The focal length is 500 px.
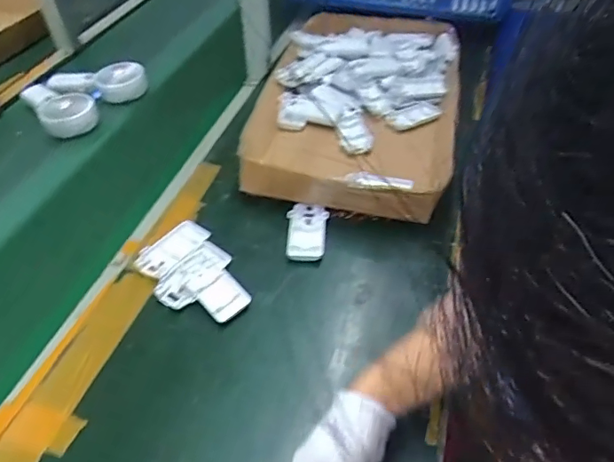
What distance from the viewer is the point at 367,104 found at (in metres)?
0.874

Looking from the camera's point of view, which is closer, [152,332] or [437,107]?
[152,332]

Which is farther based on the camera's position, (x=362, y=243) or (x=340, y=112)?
(x=340, y=112)

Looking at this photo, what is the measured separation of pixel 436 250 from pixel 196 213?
336 millimetres

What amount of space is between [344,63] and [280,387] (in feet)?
2.065

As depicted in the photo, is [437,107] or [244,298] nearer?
[244,298]

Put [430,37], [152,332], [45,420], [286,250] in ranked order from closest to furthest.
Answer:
1. [45,420]
2. [152,332]
3. [286,250]
4. [430,37]

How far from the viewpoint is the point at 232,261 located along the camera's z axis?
2.083ft

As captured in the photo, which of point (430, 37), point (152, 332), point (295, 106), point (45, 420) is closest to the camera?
point (45, 420)

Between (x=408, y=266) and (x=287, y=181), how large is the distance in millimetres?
195

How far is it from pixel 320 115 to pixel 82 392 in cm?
54.9

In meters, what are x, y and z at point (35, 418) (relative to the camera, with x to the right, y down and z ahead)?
(-0.273, 0.189, 0.506)

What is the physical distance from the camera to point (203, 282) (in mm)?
607

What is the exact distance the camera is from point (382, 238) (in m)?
0.680

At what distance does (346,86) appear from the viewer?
903 mm

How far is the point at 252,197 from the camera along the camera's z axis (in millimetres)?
713

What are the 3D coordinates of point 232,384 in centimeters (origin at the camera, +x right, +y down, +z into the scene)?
(-7.8, 16.0, 52.7)

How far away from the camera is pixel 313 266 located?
0.643 metres

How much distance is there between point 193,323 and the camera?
1.890 ft

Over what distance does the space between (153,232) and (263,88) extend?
34.0 cm

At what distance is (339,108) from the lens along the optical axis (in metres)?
0.866

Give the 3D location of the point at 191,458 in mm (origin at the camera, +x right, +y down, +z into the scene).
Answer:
(-109, 214, 472)

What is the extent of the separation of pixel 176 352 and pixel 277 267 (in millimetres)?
161
